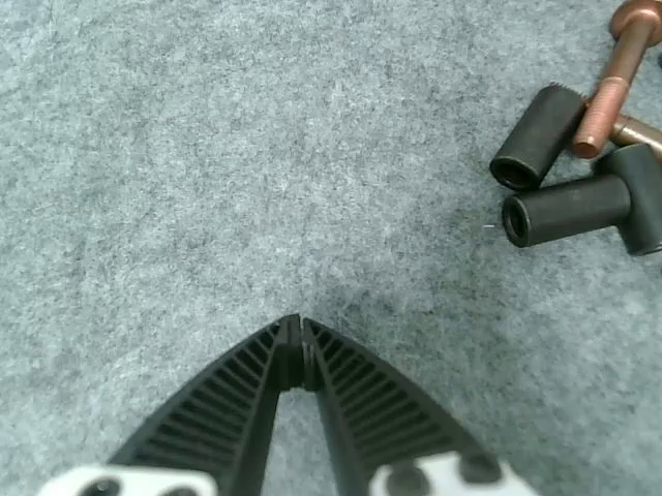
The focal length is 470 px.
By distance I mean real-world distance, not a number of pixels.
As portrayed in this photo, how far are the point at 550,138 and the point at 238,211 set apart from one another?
10.9 cm

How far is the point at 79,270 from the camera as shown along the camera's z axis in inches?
6.54

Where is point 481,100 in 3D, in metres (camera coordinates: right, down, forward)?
(0.058, -0.056, 0.177)

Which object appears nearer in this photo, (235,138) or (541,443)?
(541,443)

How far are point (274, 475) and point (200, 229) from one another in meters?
0.09

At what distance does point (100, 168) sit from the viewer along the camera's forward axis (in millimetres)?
176

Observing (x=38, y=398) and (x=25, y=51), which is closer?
(x=38, y=398)

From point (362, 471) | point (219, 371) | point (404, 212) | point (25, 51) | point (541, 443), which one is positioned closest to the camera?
point (362, 471)

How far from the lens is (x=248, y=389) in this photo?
9.6cm

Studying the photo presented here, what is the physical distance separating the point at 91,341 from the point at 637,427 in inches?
6.98

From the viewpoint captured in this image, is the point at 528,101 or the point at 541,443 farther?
the point at 528,101

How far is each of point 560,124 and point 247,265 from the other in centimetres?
11.5

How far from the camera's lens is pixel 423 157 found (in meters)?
0.17

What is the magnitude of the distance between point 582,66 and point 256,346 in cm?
16.2

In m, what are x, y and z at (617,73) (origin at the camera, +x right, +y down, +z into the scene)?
(0.098, -0.059, 0.159)

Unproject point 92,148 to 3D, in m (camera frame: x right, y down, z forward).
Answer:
(-0.090, -0.038, 0.179)

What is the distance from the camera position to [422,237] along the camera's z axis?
6.44 inches

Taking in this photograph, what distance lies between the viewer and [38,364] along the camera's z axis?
0.515 ft

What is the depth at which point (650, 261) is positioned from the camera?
6.20 inches

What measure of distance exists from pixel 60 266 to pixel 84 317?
2.2cm

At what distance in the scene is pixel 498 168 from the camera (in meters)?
0.16

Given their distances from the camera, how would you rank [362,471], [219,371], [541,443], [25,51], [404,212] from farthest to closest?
[25,51] → [404,212] → [541,443] → [219,371] → [362,471]

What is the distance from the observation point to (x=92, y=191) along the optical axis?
174mm
